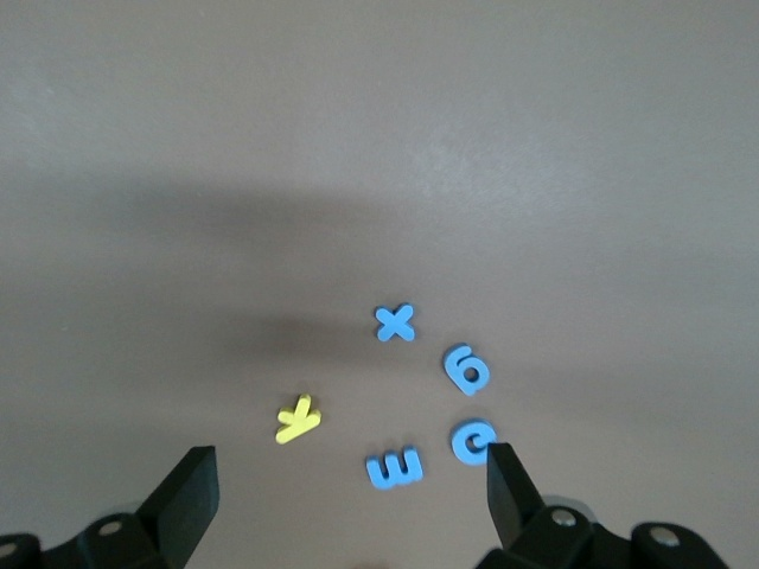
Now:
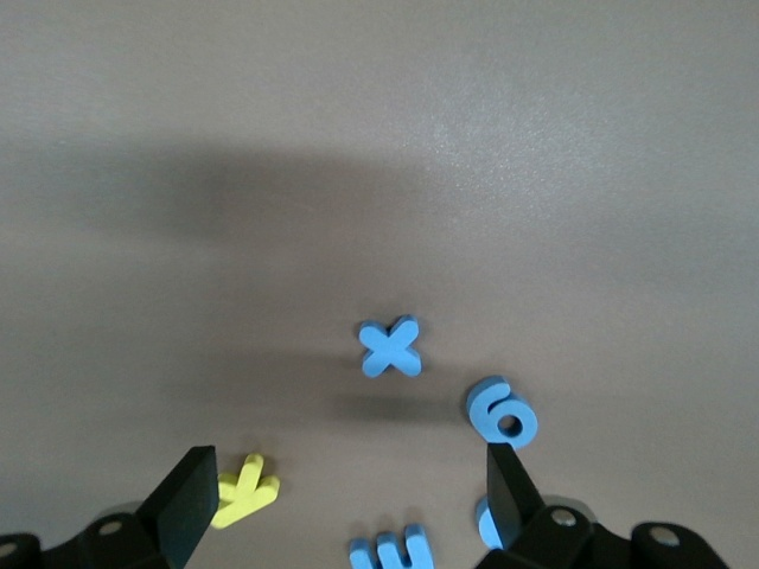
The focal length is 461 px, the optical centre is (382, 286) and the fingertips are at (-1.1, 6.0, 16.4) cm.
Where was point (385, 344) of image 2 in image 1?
[392, 320]
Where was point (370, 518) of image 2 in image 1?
[380, 440]
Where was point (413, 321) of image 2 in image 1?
[409, 306]
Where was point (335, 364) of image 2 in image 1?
[359, 333]
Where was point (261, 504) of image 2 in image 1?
[310, 426]
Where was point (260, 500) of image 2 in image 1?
[309, 424]
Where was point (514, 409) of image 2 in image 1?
[474, 364]
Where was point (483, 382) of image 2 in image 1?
[454, 346]
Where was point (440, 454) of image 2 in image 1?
[427, 395]
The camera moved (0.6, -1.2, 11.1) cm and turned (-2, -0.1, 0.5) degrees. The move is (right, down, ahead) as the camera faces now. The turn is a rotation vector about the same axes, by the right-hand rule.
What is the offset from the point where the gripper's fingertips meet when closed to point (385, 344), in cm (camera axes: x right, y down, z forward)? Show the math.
Same point in image 1: (392, 320)
Lens distortion: small
Corrected for the turn = (392, 320) rotated by (2, 0.1, -0.5) degrees = (393, 304)
Shift in y = 304 - 344 = -40 px
Pixels from centre = 304 - 286 = 18 px
Depth = (focal length · move down - pixels from centre · move ahead) / shift = (461 · (-1.2) - 18 · 11.1) / (-40) = (-553.2 - 199.8) / (-40) = -753 / (-40) = 18.8 cm
Right of the camera = (x - centre x) · depth / focal length = (385 - 382) · 18.8 / 461 = 0.1 cm
Down from the camera = (y - centre y) · depth / focal length = (344 - 286) · 18.8 / 461 = 2.4 cm
From the fingertips = (right, down, depth) - fingertips = (0.1, 2.4, 18.8) - (-1.1, 6.0, 16.4) = (1.2, -3.6, 2.4) cm
If I closed now, would that point be between the fingertips? no
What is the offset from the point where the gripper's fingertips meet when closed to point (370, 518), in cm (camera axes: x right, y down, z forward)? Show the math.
Same point in image 1: (380, 440)
Lens distortion: small
Corrected for the turn = (380, 440) rotated by (2, 0.1, -0.5) degrees = (382, 422)
Shift in y = 422 - 518 = -96 px
Pixels from centre = 422 - 286 = 136 px
Depth = (focal length · move down - pixels from centre · move ahead) / shift = (461 · (-1.2) - 136 · 11.1) / (-96) = (-553.2 - 1509.6) / (-96) = -2062.8 / (-96) = 21.5 cm
Right of the camera = (x - centre x) · depth / focal length = (370 - 382) · 21.5 / 461 = -0.6 cm
Down from the camera = (y - centre y) · depth / focal length = (518 - 286) · 21.5 / 461 = 10.8 cm
From the fingertips = (right, down, depth) - fingertips = (-0.6, 10.8, 21.5) - (-1.1, 6.0, 16.4) = (0.5, 4.8, 5.1) cm
If I closed now, would that point be between the fingertips? no
